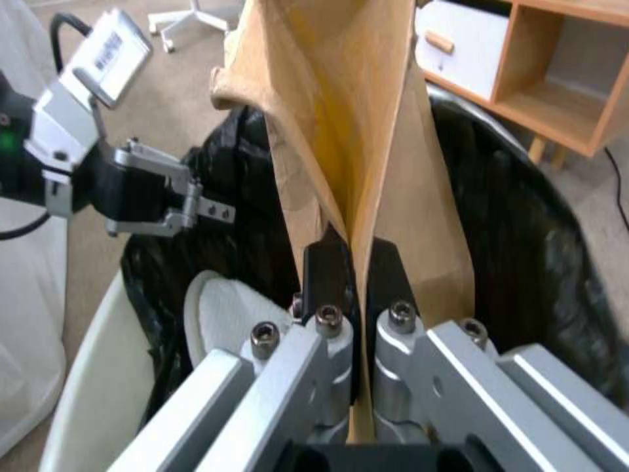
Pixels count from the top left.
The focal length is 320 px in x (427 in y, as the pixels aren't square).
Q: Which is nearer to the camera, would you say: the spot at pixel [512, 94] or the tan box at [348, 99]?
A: the tan box at [348, 99]
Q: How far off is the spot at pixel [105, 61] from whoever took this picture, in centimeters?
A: about 20.4 centimeters
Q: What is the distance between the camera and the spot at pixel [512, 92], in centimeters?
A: about 103.0 centimeters
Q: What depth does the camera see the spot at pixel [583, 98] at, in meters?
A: about 0.988 meters
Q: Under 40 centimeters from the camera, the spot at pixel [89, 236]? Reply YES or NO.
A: NO
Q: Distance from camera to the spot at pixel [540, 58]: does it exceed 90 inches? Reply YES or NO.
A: NO
